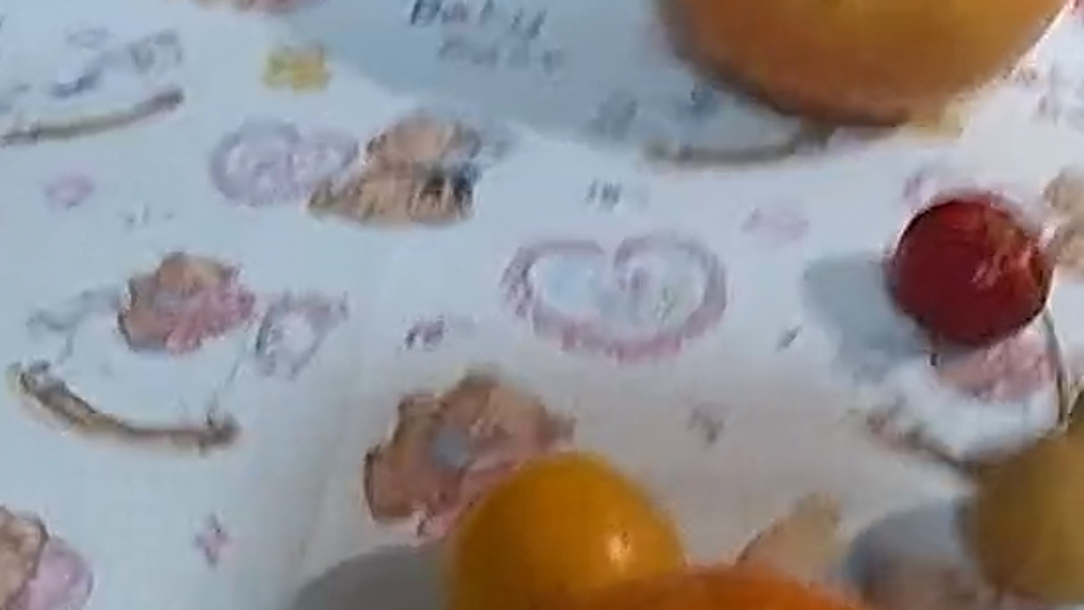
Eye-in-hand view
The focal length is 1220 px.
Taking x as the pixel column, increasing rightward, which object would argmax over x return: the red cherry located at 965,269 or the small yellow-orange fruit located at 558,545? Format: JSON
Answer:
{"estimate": "the red cherry"}
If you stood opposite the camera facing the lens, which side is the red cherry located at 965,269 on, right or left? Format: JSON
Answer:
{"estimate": "left"}
